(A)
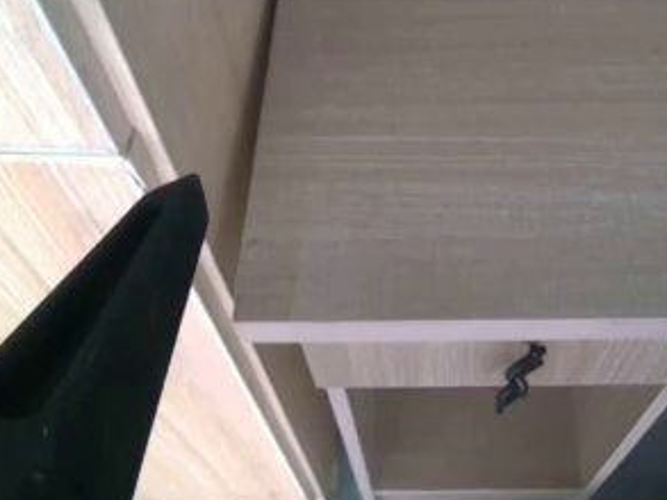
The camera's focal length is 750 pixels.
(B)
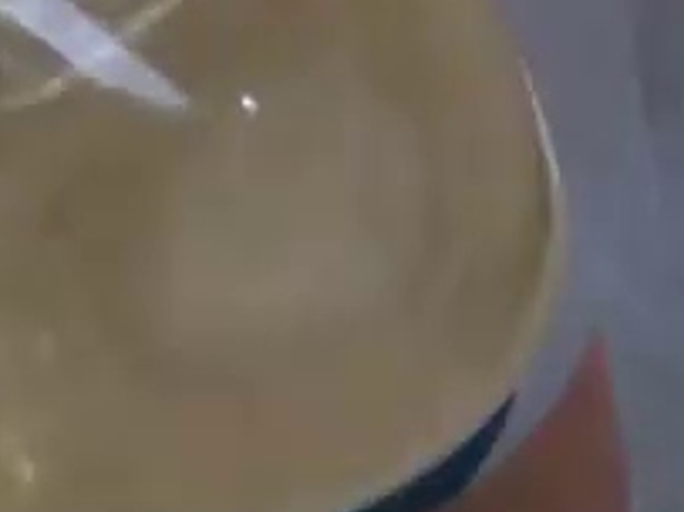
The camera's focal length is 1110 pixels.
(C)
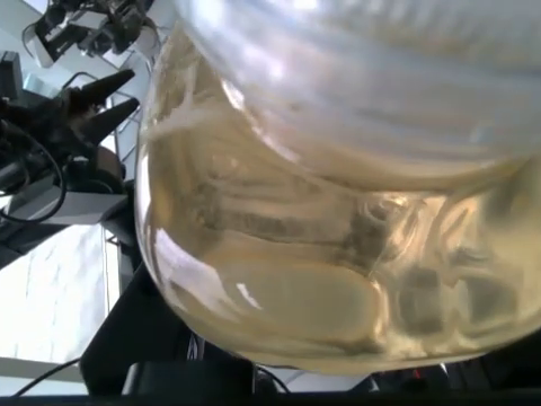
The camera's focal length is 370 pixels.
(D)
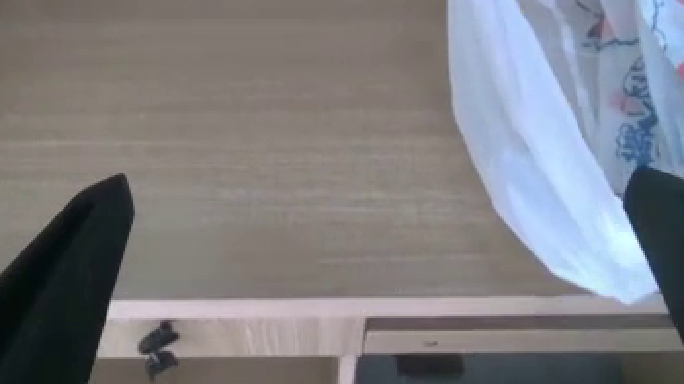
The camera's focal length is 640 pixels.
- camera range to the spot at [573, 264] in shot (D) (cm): 39
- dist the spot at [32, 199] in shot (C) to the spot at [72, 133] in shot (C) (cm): 11
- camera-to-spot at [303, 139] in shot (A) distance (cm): 49
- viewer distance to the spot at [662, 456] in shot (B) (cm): 17
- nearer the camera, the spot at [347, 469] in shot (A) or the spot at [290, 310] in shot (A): spot at [290, 310] in shot (A)
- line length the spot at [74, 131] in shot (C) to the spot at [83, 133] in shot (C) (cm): 2
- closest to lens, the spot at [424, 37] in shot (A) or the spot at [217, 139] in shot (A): spot at [217, 139] in shot (A)
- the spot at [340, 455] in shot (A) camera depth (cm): 106
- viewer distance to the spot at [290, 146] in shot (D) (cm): 49
